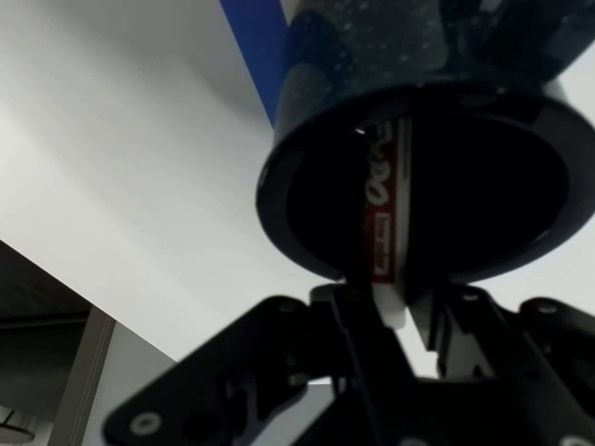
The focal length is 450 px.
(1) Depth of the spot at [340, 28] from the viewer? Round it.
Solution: Roughly 5 in from the viewpoint.
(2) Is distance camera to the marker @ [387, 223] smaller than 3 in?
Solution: No.
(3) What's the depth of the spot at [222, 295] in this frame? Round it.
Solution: Maybe 16 in.
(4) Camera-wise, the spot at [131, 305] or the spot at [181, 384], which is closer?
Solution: The nearer one is the spot at [181, 384].
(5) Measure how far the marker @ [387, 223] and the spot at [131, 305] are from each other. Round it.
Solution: It comes to 14 in.
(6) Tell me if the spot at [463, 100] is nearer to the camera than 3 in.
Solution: No.
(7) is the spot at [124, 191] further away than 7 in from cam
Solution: Yes.
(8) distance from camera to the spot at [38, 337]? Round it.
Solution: 85 in.
